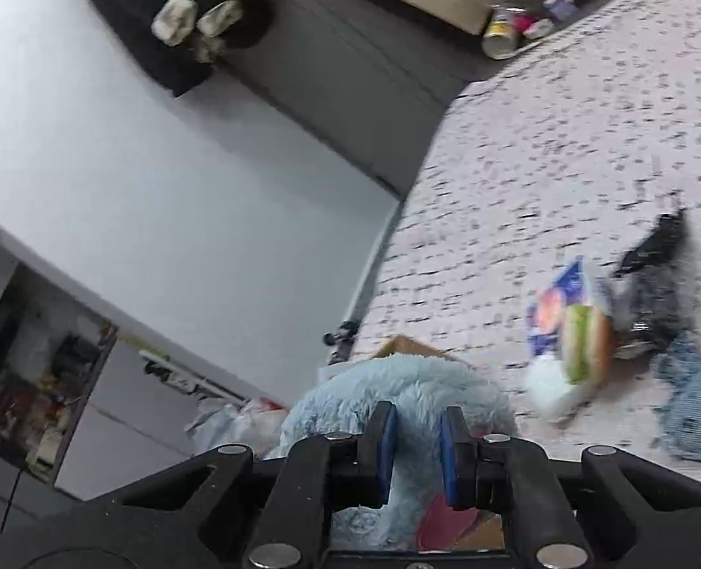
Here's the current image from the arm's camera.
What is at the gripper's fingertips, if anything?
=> A pale blue fluffy item is right by the fingertips, but the fingers are apart and don't clearly grip it.
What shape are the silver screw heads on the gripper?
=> The screw heads are round.
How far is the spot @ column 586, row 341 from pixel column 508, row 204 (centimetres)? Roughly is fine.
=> 26
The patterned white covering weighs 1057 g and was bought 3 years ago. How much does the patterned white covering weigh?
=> 1057 g
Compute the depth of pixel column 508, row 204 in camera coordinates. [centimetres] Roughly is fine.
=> 48
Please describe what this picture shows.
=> A tilted view of a room with a black gripper in front, a fluffy item, and a brick-patterned surface with a colourful packet and some other things on it.
